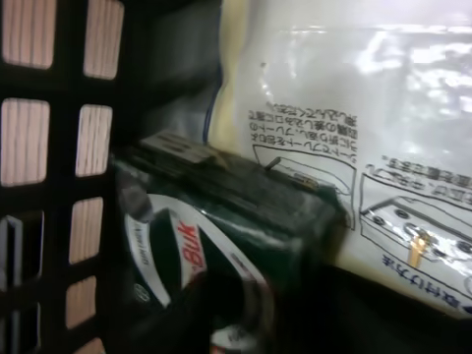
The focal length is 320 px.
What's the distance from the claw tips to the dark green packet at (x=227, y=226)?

roughly 2.5 cm

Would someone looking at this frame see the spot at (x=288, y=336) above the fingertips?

no

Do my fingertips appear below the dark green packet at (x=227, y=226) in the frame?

yes

